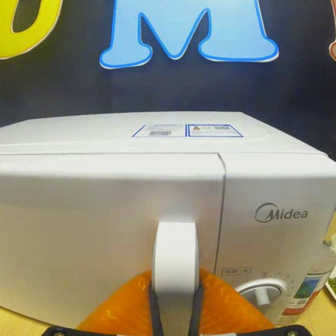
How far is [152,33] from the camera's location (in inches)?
16.06

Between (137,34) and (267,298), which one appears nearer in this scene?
(267,298)

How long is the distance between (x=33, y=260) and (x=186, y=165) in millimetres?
129

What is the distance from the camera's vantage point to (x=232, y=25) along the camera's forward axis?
376mm

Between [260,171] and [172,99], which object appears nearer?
[260,171]

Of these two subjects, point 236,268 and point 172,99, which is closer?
point 236,268

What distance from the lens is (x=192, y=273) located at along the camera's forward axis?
101 mm

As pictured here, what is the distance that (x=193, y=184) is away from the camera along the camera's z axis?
110mm

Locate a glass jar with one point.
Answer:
[328,255]

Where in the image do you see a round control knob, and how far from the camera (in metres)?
(262, 290), 0.131 metres

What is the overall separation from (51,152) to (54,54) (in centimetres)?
47.0

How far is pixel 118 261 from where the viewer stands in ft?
0.430

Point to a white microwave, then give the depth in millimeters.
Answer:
(79, 225), 123 millimeters

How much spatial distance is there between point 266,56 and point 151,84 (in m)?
0.229

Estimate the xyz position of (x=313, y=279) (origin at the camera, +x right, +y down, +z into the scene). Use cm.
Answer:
(12.8, 11.2, 16.7)

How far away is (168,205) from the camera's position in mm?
114

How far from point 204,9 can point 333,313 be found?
1.973ft

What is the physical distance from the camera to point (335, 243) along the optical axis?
0.163 metres

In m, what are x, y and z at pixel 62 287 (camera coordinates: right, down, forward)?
(-0.080, 0.101, 0.150)

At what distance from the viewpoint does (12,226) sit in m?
0.129
